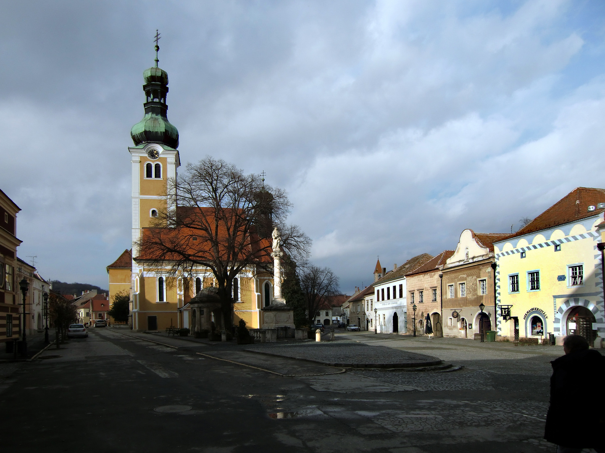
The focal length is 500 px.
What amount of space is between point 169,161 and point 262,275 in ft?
57.8

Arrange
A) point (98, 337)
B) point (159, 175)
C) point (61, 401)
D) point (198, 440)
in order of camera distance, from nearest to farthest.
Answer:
point (198, 440), point (61, 401), point (98, 337), point (159, 175)

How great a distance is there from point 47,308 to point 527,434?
154 ft

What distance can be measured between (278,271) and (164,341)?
369 inches

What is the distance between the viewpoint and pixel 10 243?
32500 millimetres

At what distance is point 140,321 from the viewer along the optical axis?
58.0 meters

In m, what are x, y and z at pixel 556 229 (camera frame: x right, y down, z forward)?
(13.99, 0.17, 27.42)

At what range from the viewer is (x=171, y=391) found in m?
11.4

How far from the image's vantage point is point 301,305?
65.3 meters

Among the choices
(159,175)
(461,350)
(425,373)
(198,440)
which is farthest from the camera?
(159,175)

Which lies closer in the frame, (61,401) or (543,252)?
(61,401)

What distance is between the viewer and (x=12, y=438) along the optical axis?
7.31 m

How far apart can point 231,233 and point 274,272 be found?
5408 mm

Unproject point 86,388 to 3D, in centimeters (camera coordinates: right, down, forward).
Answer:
(-531, 398, 1227)

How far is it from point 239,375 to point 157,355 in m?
9.41

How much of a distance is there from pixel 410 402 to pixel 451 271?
3126cm

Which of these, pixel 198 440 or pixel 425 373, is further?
pixel 425 373

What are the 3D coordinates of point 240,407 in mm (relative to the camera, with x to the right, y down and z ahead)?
(-1155, 3380, 9297)

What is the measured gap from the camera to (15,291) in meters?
34.2

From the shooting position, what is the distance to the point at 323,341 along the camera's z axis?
32156mm

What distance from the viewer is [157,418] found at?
8.41 metres

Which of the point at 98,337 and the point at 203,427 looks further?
the point at 98,337

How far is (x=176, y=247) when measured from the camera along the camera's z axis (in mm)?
34594
